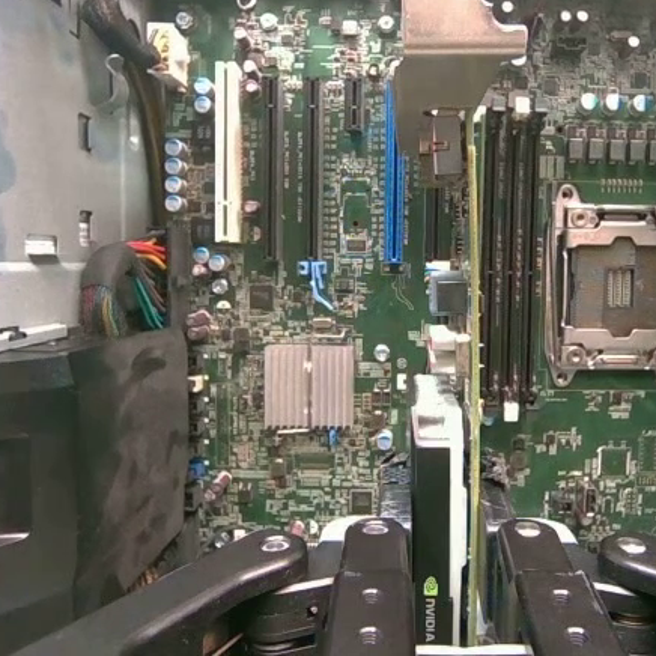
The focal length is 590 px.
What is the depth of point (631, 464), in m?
0.31
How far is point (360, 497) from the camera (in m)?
0.31
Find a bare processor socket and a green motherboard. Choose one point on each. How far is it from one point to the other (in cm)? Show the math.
Bare processor socket: at (623, 285), depth ≈ 30.2 cm
Green motherboard: at (310, 250), depth ≈ 29.8 cm
Difference across the image ≈ 16.0 cm
Depth difference = 30.2 - 29.8 = 0.4 cm
Straight-line distance = √(difference across the image² + depth difference²) = √(16.0² + 0.4²) = 16.0 cm
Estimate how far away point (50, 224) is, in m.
0.21
